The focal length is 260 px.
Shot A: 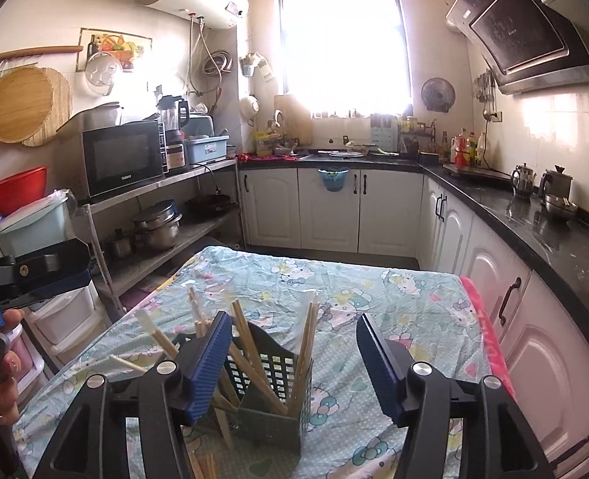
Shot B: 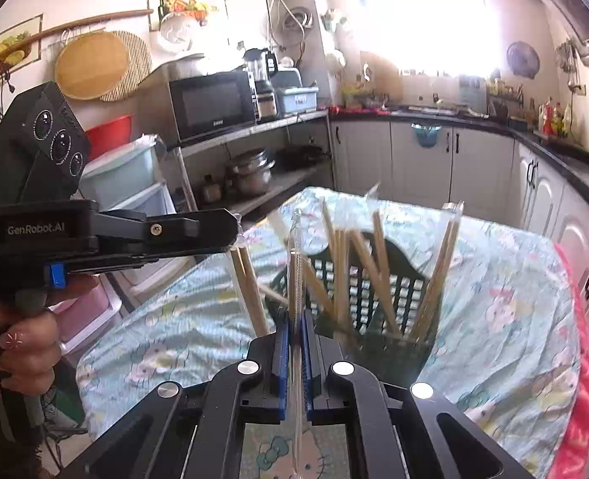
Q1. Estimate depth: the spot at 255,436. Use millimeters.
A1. 218 millimetres

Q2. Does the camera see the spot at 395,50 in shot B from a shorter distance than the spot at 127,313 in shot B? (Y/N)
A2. N

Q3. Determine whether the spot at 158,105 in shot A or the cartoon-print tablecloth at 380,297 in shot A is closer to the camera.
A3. The cartoon-print tablecloth at 380,297 in shot A

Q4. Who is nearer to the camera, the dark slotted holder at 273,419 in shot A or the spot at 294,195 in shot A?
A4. The dark slotted holder at 273,419 in shot A

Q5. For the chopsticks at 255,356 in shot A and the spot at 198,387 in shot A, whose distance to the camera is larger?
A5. The chopsticks at 255,356 in shot A

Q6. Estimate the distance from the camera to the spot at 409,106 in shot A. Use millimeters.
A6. 1738 millimetres

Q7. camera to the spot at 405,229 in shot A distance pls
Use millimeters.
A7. 1561 millimetres

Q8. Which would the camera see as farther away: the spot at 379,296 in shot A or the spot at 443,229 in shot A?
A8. The spot at 443,229 in shot A

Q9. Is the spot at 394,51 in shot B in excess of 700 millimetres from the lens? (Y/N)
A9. Y

